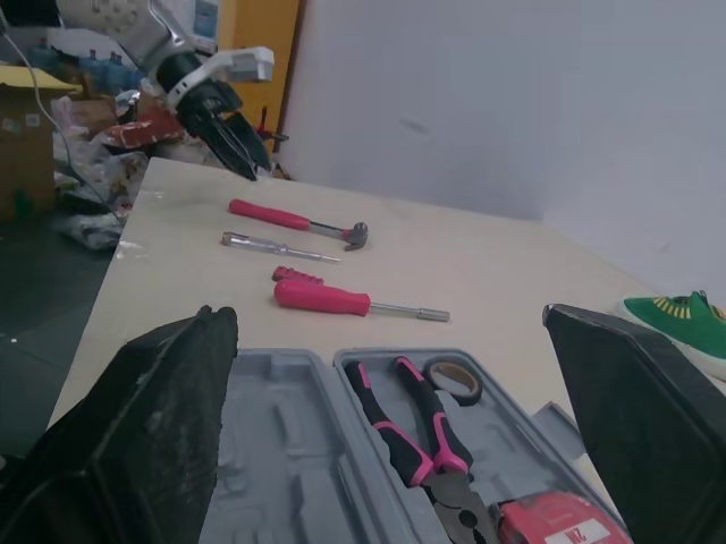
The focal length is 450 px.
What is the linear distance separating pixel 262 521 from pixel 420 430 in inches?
4.45

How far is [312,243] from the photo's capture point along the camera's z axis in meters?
0.522

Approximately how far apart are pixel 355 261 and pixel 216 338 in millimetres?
423

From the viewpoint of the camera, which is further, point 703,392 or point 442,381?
point 442,381

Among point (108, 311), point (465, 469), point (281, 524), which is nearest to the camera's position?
point (281, 524)

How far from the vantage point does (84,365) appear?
26.0 centimetres

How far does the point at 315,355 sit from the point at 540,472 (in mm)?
154

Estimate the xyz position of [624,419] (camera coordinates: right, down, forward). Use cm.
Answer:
(4.2, 2.3, 7.1)

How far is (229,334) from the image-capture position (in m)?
0.095

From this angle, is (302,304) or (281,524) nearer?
(281,524)

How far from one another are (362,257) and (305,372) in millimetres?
256

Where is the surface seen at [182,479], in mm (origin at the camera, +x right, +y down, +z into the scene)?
(-27, 31, 66)

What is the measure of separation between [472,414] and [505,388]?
0.069 m

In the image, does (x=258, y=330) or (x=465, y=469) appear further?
(x=258, y=330)

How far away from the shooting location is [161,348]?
70 mm

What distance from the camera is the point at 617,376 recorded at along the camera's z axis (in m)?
0.072

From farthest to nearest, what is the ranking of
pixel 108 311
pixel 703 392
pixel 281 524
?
pixel 108 311 → pixel 281 524 → pixel 703 392

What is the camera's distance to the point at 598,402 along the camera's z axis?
0.256 ft

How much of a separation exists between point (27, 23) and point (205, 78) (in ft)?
0.483

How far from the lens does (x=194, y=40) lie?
0.450 metres

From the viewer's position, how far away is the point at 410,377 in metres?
0.305

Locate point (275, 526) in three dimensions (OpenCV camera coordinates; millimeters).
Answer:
(-37, 107, 188)

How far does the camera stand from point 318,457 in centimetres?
22.5
